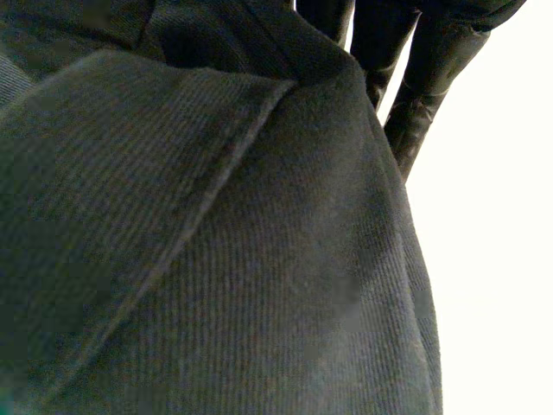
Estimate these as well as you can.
Input: Ranking point (482, 366) and point (511, 72) by distance from the camera, which comes out farther?
Options: point (482, 366) | point (511, 72)
Output: point (511, 72)
Input: Where along the depth axis is point (520, 360), counting from the camera?
Options: 77.8 cm | 41.1 cm
Output: 41.1 cm
Input: Can you tell how far point (524, 367) is from the camera?
Options: 25.4 cm | 15.8 cm | 9.8 cm | 40.8 cm
Output: 40.8 cm
Input: Please tell me the depth of point (461, 226) as seen from the camera.
Options: 28.7 cm | 75.0 cm | 46.4 cm
Output: 46.4 cm
Input: Estimate the camera's range to point (445, 297).
Options: 70.2 cm | 111.5 cm | 44.2 cm | 27.8 cm
Output: 44.2 cm
